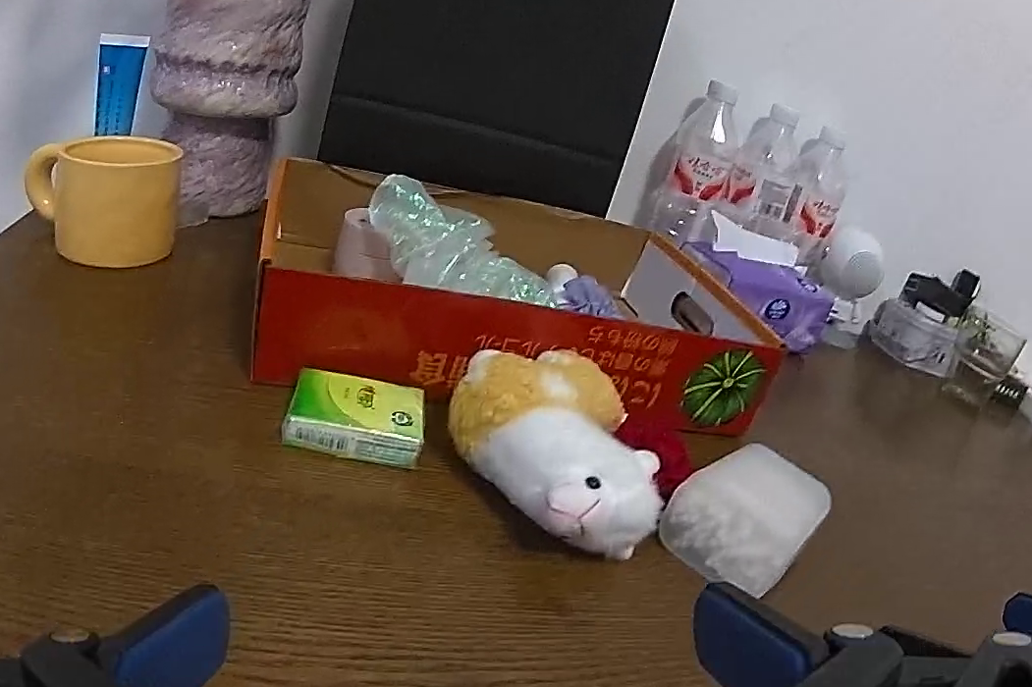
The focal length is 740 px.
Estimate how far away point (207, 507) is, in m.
0.300
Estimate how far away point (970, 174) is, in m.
0.748
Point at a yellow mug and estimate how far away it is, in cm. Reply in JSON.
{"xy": [112, 199], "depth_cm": 44.8}
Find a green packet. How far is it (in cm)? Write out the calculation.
Position in the image: (355, 417)
Edge pixels: (287, 404), (423, 432)
Size in the image = √((423 − 287)² + (432 − 404)²) = 139 px
Real size ≈ 6.7 cm
Depth = focal length × real size / size in the image = 740 × 6.7 / 139 = 35.7 cm
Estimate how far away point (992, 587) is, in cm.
39.9
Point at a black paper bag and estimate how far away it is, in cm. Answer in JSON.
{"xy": [499, 46], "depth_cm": 54.7}
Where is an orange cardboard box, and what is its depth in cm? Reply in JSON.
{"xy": [371, 324], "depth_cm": 38.3}
